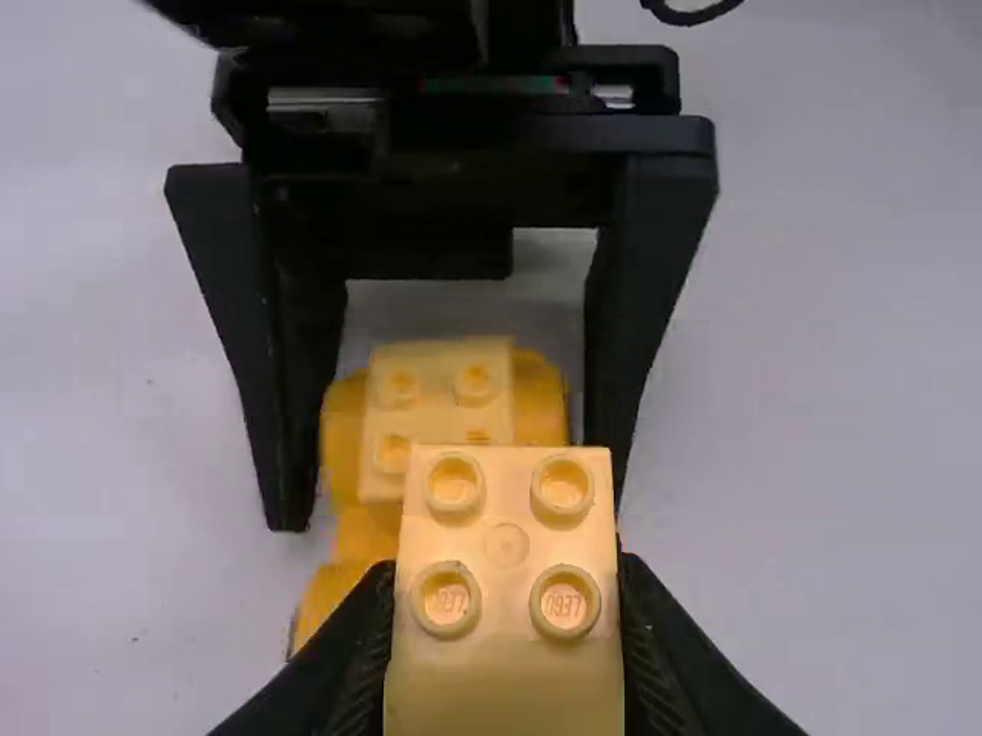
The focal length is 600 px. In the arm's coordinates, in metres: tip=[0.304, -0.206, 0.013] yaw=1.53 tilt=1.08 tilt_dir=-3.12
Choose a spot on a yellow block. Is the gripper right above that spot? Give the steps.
Yellow block: pixel (507, 681)
Going straight down, the gripper lands at: (507, 591)
Gap right in the image ≈ 0.002 m
Gap up in the image ≈ -0.014 m
Image right, in the arm's axes = (cos(yaw), sin(yaw)) = (cos(1.53), sin(1.53)) = (0.041, 0.999)
Image up, in the arm's axes = (-sin(yaw), cos(yaw)) = (-0.999, 0.041)
Move = gap right × image right + gap up × image up = 0.002 × (0.041, 0.999) + (-0.014) × (-0.999, 0.041) = (0.014, 0.001) m
New position = tip + move = (0.304, -0.206) + (0.014, 0.001) = (0.318, -0.205) m
Distance to move = √(0.014² + 0.001²) = 0.014 m
Lined up (within 0.02 m)? 0.014 < 0.02, so yes
